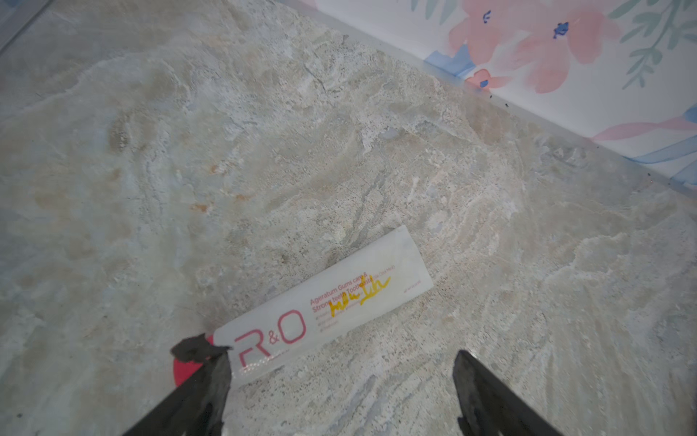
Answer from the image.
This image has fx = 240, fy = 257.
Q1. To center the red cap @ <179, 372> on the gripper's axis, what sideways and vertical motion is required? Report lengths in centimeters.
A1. Left: 7.9 cm and down: 2.5 cm

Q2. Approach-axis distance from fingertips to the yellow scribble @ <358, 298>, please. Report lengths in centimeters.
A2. Approximately 5.4 cm

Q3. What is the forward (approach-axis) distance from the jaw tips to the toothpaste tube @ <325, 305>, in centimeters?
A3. Approximately 4.4 cm

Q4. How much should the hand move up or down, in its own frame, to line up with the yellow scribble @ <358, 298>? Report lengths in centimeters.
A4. Down: 2.4 cm

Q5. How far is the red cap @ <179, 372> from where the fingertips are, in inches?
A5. Approximately 3.3 in

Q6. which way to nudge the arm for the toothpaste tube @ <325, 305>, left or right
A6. Left

